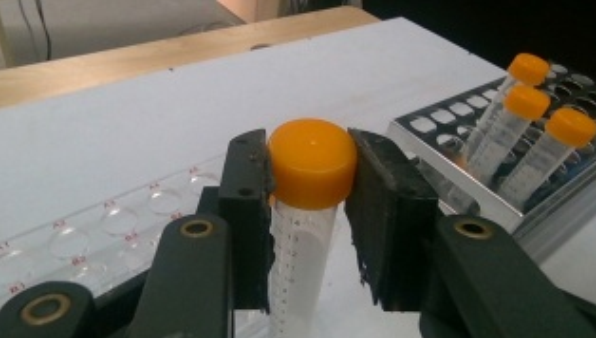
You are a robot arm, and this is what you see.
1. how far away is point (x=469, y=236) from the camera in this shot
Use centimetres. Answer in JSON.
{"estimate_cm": 7.3}
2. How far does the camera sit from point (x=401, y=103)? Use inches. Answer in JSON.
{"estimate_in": 18.0}
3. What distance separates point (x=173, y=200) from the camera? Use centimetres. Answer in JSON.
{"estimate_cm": 20.8}
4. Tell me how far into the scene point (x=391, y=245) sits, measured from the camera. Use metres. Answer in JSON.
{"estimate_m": 0.083}
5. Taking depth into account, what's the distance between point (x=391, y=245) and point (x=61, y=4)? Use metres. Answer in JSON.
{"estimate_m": 2.386}
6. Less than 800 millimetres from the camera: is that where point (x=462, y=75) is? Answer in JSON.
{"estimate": true}
